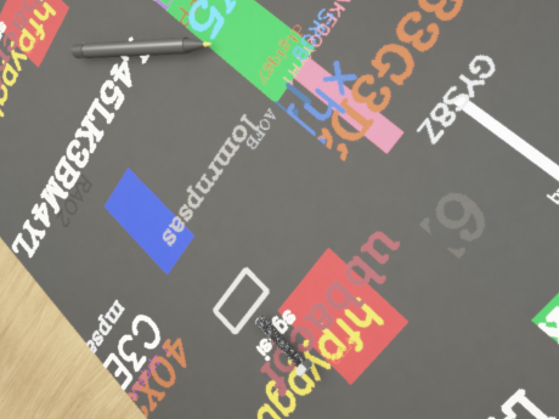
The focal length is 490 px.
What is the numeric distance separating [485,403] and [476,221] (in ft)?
0.273

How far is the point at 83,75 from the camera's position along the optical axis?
1.061ft

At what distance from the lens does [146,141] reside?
0.301m

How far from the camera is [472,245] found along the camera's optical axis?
8.54 inches

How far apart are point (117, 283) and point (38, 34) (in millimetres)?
175

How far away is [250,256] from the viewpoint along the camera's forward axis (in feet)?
0.883

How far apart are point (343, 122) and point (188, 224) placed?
4.25 inches

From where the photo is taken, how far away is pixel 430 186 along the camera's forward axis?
22.5cm

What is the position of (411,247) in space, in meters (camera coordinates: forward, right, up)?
(0.229, 0.063, -0.018)

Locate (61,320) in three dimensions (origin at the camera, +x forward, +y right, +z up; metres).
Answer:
(1.622, -0.700, -0.357)

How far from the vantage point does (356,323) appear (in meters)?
0.242

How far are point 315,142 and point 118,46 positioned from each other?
0.448ft

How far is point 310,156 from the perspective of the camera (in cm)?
25.3

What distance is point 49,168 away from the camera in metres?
0.338
